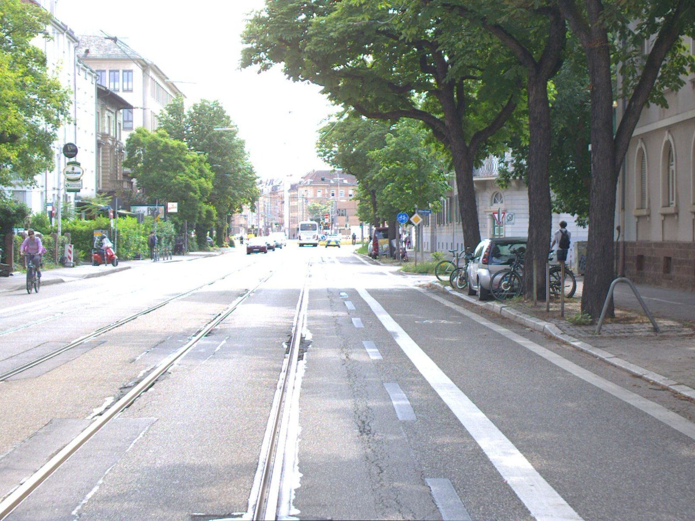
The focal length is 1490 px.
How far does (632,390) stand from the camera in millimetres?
15028

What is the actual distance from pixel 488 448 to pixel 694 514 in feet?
7.95

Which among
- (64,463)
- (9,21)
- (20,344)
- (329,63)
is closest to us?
(64,463)

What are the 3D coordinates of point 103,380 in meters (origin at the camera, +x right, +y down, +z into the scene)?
(-2.50, 1.22, 15.23)

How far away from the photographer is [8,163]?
4896cm

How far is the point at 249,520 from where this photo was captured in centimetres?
794

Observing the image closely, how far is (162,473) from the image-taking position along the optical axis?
9.51m

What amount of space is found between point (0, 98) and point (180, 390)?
1263 inches

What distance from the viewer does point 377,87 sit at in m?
43.1

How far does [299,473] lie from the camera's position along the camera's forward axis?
954cm

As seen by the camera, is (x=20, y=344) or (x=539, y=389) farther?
(x=20, y=344)

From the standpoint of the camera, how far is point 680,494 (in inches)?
365

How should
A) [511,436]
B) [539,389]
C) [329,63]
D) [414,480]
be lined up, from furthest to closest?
[329,63]
[539,389]
[511,436]
[414,480]

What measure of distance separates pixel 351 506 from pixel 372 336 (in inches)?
519

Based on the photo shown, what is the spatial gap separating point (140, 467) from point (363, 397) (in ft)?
14.8

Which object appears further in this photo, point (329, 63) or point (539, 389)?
point (329, 63)

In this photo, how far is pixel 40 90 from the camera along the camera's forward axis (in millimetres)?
46329

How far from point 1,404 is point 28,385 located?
62.8 inches

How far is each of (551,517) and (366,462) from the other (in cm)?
217

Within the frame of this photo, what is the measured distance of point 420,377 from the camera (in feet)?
52.0

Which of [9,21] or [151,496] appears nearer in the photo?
[151,496]

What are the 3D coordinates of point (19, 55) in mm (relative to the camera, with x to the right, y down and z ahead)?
(-10159, -6306, 46020)

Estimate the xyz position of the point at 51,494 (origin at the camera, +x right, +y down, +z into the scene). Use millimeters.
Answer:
(-1753, 1375, 8804)
